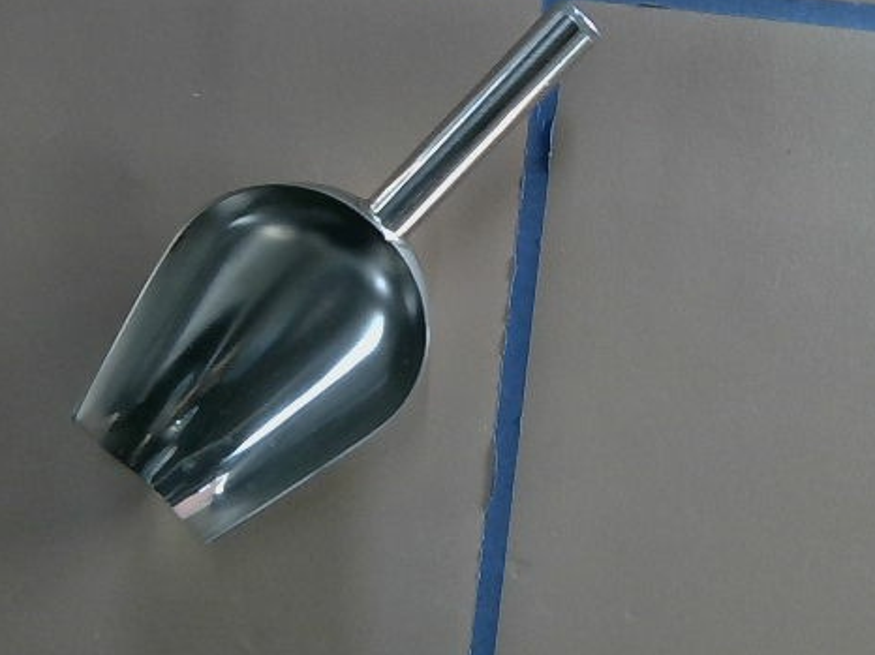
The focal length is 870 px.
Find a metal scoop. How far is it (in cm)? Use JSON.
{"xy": [273, 340], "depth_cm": 30.8}
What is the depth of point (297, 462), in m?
0.319
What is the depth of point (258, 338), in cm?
30.8
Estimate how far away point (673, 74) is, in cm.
33.4
